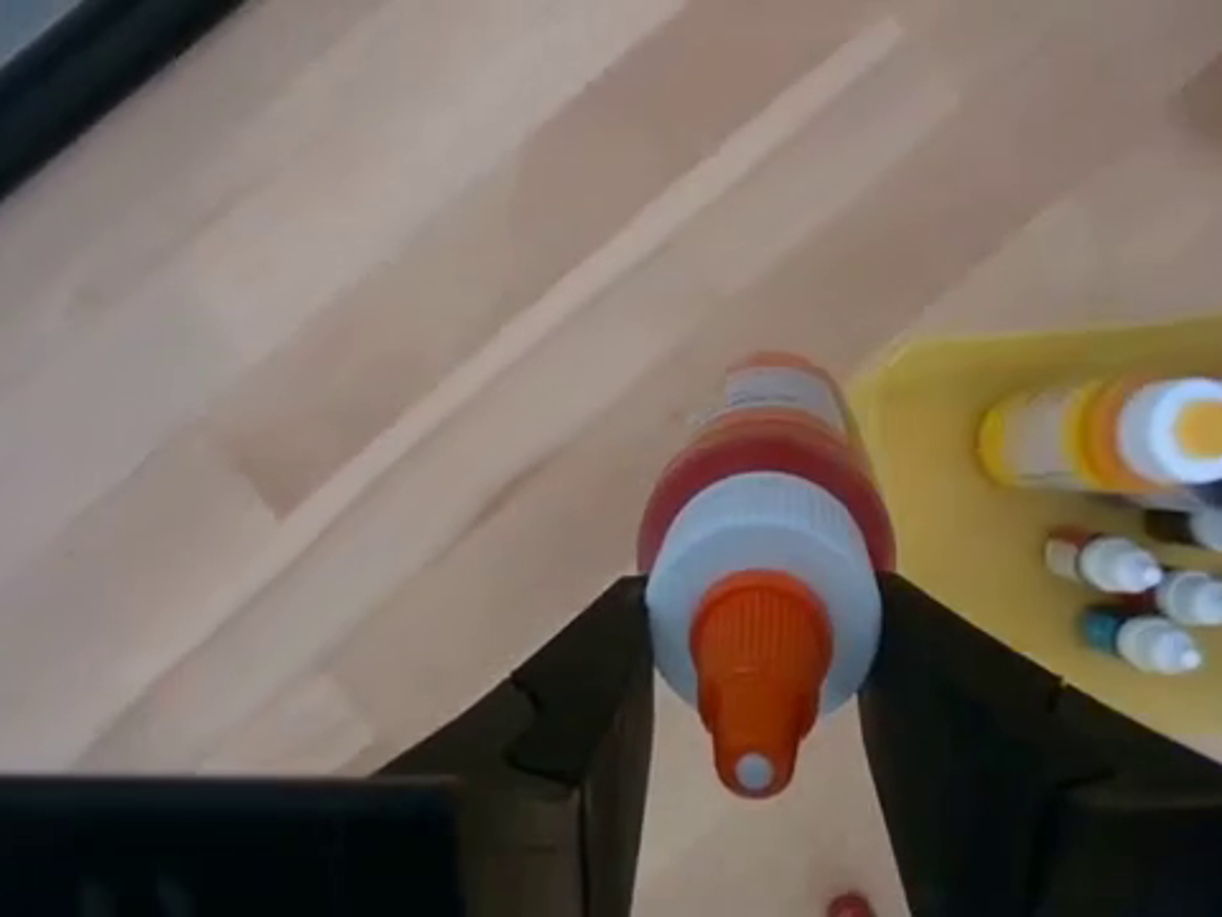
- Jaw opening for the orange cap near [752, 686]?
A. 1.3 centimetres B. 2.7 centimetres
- A. 1.3 centimetres
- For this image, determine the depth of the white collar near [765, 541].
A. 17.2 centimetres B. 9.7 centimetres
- B. 9.7 centimetres
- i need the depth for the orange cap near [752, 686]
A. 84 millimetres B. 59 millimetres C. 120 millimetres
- A. 84 millimetres
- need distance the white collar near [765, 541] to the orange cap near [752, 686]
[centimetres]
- 1.9 centimetres
